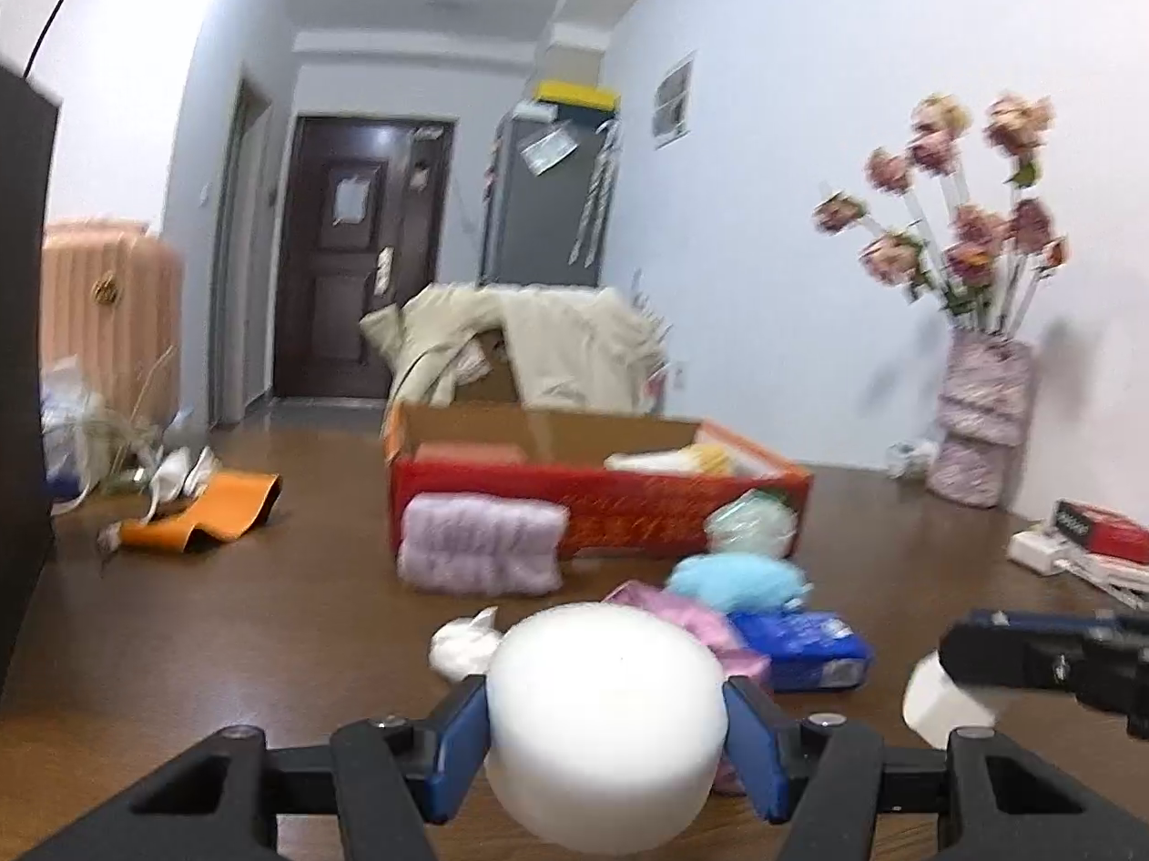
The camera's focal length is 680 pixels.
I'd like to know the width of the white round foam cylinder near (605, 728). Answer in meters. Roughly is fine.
Roughly 0.05 m
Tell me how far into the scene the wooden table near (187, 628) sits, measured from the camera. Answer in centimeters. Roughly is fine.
Roughly 32 cm
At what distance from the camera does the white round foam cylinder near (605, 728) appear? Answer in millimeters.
Roughly 127 mm
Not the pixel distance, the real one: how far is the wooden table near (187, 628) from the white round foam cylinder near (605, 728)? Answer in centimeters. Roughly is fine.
Roughly 31 cm
